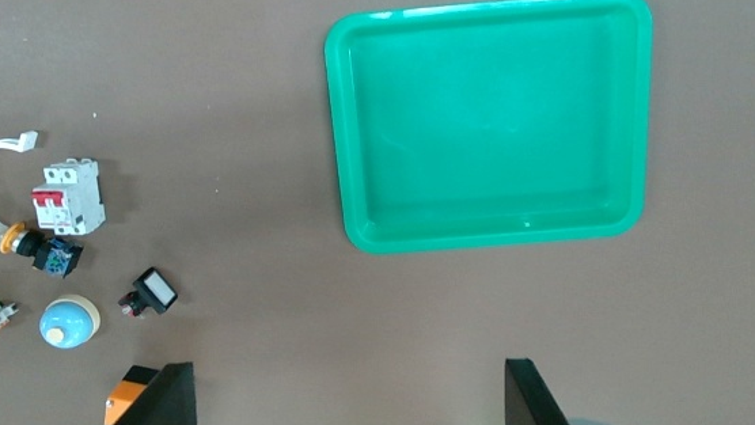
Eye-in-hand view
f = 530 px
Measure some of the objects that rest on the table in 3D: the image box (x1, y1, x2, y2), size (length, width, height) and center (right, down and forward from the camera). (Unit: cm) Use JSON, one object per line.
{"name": "white terminal block", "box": [31, 159, 106, 235], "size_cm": [8.0, 4.7, 6.5], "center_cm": [-33.6, -1.8, 58.4]}

